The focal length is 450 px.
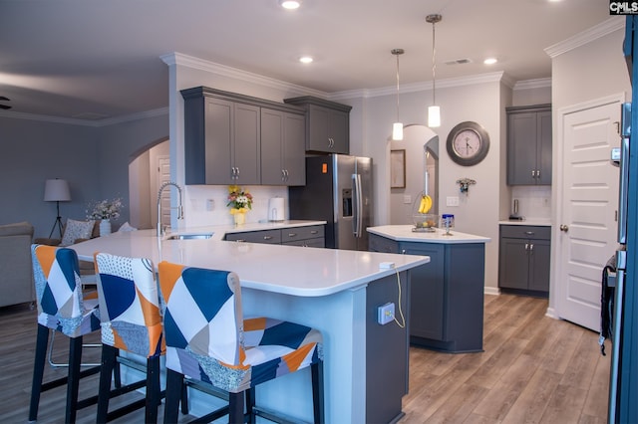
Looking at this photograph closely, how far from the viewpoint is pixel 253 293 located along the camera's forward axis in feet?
7.56

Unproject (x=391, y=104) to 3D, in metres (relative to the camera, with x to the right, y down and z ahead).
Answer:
(0.99, -1.47, 6.11)

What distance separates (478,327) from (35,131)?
307 inches

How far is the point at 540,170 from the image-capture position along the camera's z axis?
218 inches

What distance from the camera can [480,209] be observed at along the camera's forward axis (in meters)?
5.56

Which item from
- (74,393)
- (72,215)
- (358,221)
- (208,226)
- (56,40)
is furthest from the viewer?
(72,215)

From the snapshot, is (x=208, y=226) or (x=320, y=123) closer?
(x=208, y=226)

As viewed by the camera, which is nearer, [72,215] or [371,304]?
[371,304]

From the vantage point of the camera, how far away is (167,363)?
1.70 metres

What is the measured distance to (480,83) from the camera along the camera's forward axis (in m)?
5.49

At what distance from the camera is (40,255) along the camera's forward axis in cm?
222

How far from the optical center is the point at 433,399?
8.97 feet

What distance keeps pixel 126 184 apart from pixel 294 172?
13.4 ft

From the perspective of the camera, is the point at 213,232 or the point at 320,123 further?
the point at 320,123

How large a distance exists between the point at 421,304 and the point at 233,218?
8.37 feet

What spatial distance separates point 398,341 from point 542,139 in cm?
422

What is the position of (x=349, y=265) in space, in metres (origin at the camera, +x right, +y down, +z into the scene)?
(0.14, 0.25, 2.13)

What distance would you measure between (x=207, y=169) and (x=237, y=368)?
330 cm

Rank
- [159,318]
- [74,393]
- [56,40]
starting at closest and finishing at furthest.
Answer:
[159,318], [74,393], [56,40]

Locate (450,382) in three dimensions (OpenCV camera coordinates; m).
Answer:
(0.87, 1.14, 2.98)

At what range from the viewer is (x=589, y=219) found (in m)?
4.03

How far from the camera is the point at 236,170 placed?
4.91 m

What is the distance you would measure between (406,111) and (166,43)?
318 centimetres
